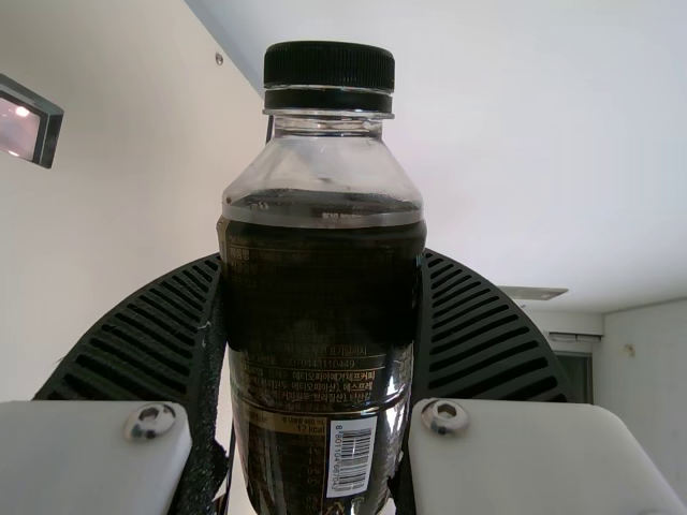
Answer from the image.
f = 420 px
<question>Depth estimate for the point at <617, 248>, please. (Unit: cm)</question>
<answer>119.6 cm.</answer>
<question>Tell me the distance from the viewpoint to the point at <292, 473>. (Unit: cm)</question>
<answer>11.7 cm.</answer>
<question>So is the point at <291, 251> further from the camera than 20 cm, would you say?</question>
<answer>No.</answer>
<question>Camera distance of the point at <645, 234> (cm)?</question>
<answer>109.2 cm.</answer>
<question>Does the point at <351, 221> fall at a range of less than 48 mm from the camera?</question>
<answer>No.</answer>
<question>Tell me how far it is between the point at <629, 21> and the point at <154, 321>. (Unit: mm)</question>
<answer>664 mm.</answer>
